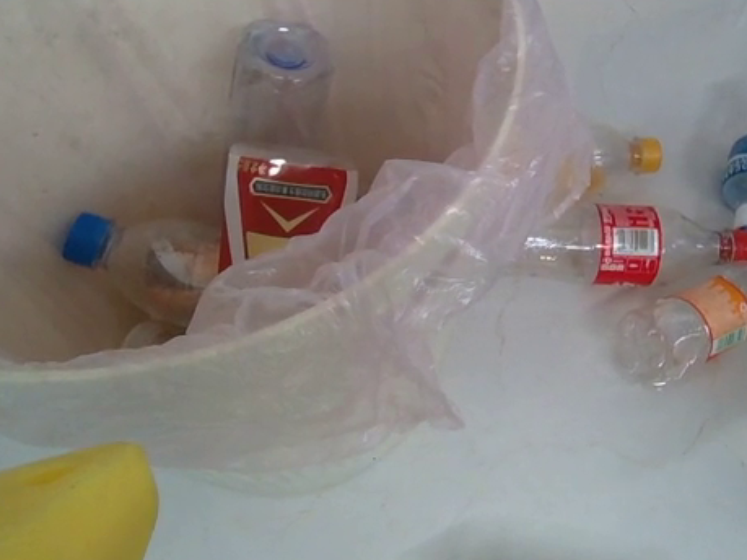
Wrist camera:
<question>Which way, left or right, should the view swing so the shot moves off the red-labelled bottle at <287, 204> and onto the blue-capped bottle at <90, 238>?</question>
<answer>left</answer>
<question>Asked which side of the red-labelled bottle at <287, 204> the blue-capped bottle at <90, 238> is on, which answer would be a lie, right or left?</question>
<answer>right</answer>
